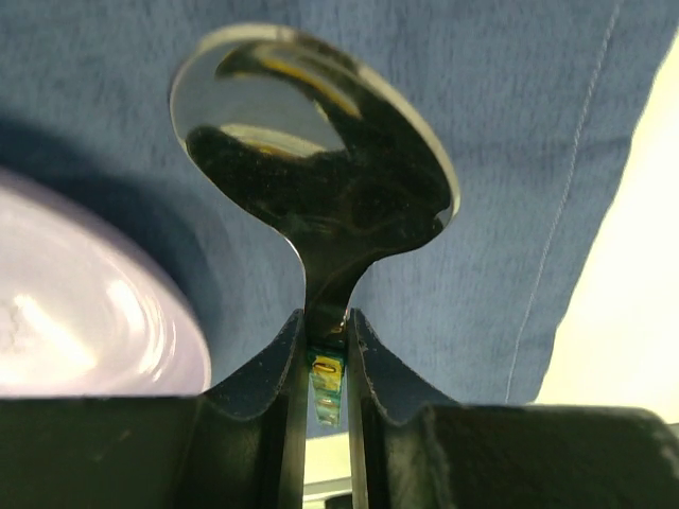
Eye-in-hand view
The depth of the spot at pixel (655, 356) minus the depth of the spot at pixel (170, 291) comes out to 12.3 cm.
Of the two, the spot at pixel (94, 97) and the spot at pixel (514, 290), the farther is the spot at pixel (514, 290).
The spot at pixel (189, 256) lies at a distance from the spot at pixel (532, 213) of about 13.7 cm.
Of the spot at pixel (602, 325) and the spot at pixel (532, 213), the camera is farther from the spot at pixel (602, 325).
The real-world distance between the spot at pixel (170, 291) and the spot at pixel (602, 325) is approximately 23.1 cm.
